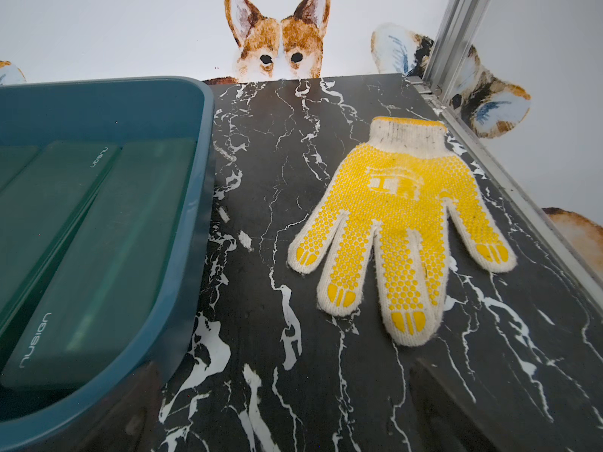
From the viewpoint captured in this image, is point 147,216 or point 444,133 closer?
point 147,216

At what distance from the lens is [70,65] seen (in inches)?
14.43

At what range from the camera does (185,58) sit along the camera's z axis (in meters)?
0.379

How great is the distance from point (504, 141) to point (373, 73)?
21.3cm

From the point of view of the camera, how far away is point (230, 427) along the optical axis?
0.132m

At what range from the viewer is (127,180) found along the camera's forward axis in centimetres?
20.1

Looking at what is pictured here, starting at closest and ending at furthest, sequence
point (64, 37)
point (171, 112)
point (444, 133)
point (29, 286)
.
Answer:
point (29, 286) → point (171, 112) → point (444, 133) → point (64, 37)

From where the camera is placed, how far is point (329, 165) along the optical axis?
26.5 centimetres

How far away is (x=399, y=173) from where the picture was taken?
0.242 m

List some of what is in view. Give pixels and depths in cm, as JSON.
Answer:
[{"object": "yellow glove", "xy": [400, 219], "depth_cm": 21.2}]

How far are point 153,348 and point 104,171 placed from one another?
0.606 ft

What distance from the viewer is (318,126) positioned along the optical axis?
1.015ft

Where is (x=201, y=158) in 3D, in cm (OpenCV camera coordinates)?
(-6.1, -3.8, 14.8)

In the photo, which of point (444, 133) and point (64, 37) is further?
point (64, 37)

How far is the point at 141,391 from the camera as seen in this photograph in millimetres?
77

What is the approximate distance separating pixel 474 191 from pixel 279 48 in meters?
0.328

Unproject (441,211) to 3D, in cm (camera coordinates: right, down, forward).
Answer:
(11.6, -1.1, 21.9)

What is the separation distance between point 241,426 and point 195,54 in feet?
1.445
